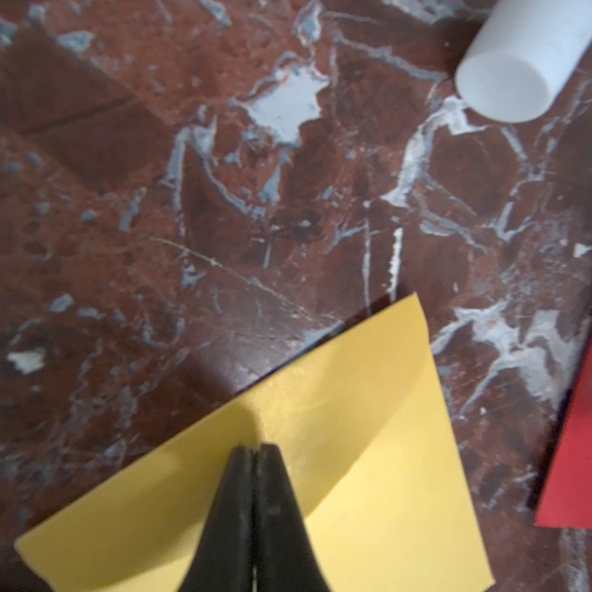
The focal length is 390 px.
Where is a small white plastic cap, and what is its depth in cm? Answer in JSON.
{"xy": [536, 35], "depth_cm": 8.8}
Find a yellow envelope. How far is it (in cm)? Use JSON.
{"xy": [349, 409], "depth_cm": 10.7}
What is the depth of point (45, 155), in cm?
7.6
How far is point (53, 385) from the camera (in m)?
0.08
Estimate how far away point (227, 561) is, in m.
0.06
